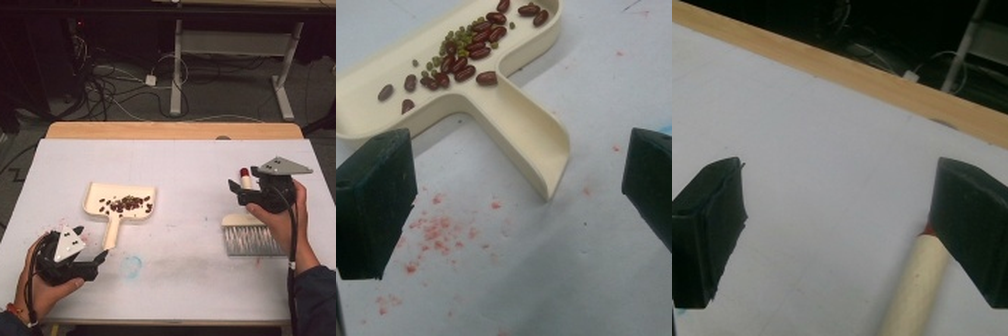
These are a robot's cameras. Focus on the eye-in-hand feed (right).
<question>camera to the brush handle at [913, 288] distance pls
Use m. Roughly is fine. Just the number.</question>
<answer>0.19</answer>
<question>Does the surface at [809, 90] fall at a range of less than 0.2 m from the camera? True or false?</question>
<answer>false</answer>
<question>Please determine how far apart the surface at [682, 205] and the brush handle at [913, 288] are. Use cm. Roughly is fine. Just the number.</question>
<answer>16</answer>
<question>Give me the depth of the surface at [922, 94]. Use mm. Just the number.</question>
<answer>405</answer>
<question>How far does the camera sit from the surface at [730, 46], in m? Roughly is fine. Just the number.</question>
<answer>0.40</answer>
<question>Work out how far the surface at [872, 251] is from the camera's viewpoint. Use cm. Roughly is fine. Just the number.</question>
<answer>22</answer>
